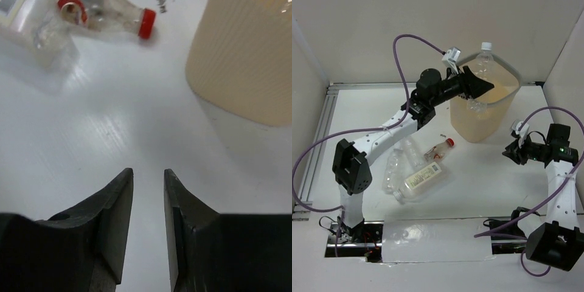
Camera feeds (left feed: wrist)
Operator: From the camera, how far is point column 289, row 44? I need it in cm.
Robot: Around 17.6 cm.
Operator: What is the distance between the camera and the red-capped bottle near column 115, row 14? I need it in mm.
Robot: Around 358 mm.
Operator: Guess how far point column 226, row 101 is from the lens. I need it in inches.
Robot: Around 12.9 in.
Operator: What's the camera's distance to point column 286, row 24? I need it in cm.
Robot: Around 16.4 cm.
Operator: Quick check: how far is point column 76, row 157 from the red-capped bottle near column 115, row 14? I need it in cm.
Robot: Around 22.1 cm.
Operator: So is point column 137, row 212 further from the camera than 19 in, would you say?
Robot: Nope.
